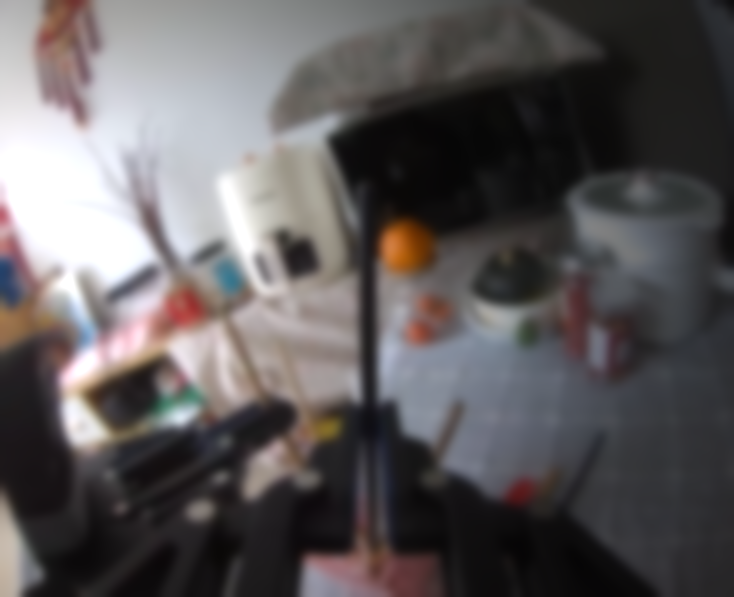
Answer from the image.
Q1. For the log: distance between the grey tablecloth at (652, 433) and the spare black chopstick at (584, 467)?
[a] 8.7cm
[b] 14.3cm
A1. a

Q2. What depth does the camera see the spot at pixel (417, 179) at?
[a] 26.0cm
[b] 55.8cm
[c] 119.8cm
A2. b

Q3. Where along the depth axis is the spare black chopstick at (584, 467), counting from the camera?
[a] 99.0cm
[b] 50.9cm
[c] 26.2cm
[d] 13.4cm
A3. c

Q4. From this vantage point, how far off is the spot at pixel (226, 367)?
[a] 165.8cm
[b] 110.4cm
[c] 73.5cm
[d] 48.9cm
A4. c

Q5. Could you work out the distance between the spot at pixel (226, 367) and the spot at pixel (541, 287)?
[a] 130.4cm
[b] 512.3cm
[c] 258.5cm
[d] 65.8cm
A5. d

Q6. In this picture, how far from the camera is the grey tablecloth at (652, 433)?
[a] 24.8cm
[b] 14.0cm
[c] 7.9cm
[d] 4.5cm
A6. a

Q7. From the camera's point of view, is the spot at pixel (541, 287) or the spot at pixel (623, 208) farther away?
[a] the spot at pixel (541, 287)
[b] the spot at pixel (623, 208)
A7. a

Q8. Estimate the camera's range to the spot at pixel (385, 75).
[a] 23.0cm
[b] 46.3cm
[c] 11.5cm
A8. b

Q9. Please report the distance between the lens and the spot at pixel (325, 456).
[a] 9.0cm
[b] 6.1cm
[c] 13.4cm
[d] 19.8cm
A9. a

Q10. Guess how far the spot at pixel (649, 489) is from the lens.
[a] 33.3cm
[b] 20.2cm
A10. b

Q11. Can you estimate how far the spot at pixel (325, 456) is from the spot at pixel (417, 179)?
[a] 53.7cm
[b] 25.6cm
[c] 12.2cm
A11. a

